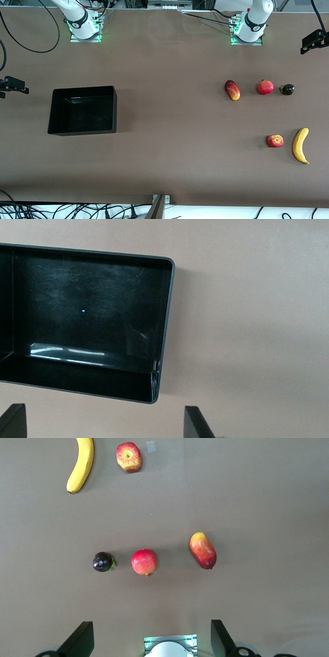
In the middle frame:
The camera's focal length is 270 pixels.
in gripper-cam coordinates, is the black box at column 76, row 252 an up move or a down move?
up

Tell me whether the jaws would still fall short of the black box at column 76, row 252 once pushed 0.8 m along their axis.
no

teleop check: sideways distance from claw to the black box at column 76, row 252? Measure in meters. Leave out the unit. Positive means left.
0.072

